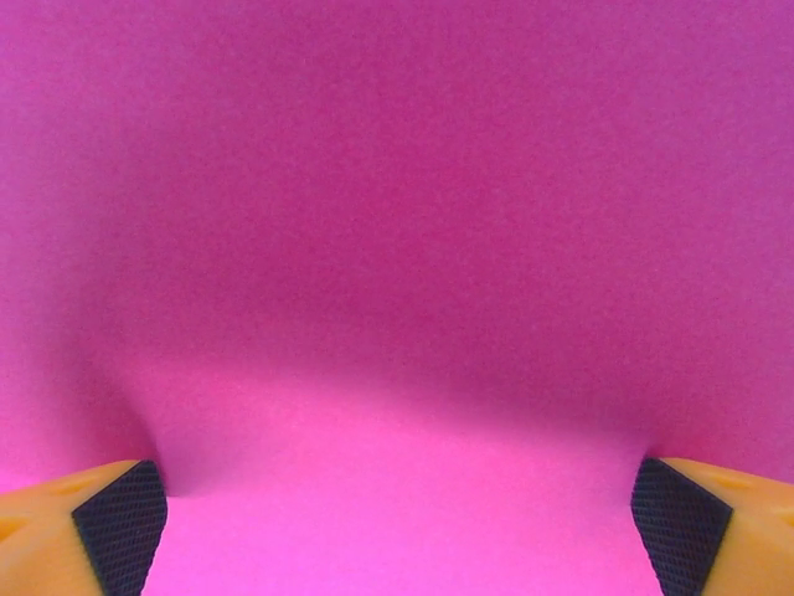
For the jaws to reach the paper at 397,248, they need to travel zero inches to the left, two inches up and zero inches forward.
